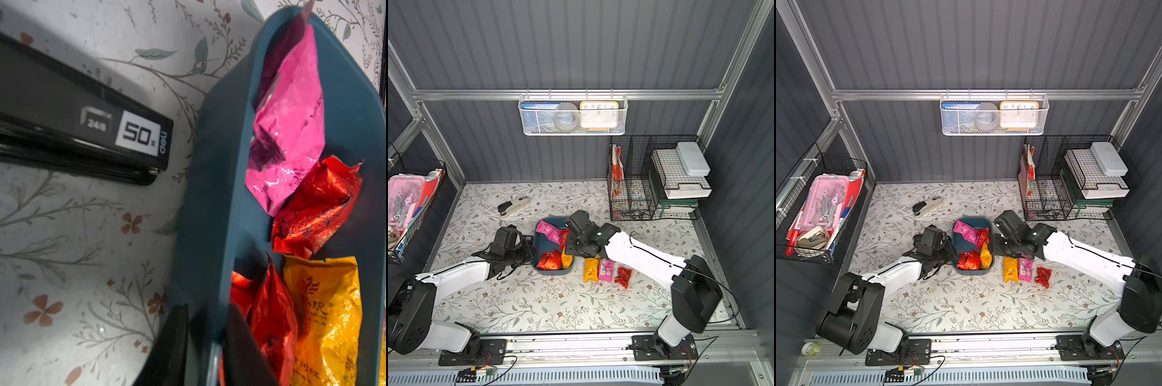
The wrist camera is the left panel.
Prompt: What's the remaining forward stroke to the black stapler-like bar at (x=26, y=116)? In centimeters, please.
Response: 0.7 cm forward.

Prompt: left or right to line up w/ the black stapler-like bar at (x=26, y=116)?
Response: Pretty sure it's left.

